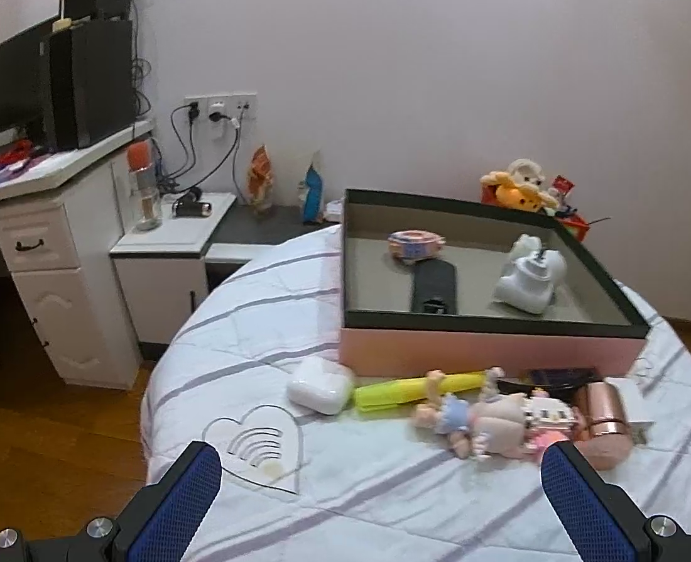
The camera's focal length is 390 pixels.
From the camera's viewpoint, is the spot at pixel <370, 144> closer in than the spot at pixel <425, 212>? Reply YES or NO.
NO.
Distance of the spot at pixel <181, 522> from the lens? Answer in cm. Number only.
8
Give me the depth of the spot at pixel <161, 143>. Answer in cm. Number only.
119
